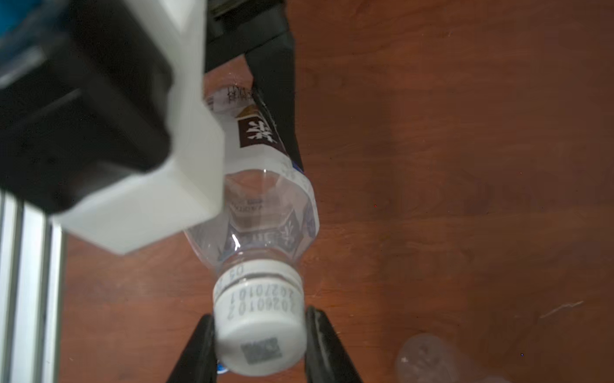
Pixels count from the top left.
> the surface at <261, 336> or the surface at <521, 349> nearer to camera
The surface at <261, 336>.
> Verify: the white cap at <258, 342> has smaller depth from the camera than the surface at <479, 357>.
Yes.
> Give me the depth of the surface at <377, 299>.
Around 0.337 m.
